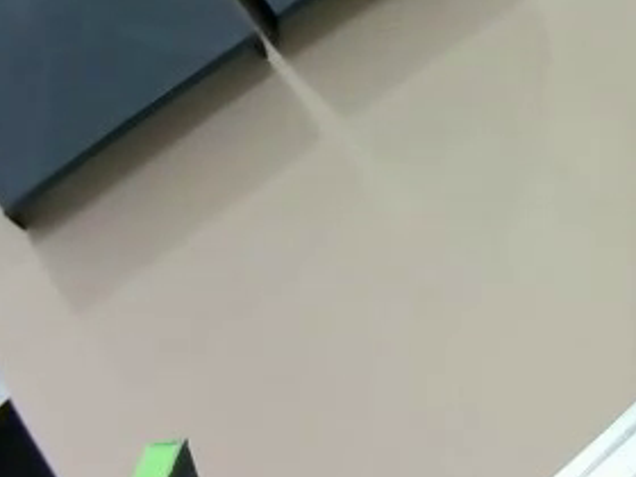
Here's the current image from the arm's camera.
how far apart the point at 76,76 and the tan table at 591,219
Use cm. Roughly 36.8 centimeters.
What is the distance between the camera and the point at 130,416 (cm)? It's about 54.4 centimeters away.
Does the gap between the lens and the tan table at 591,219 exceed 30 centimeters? yes
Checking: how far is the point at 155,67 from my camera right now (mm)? Somewhere near 552 millimeters.
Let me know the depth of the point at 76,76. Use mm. It's 551 millimeters away.
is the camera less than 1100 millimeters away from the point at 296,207 yes
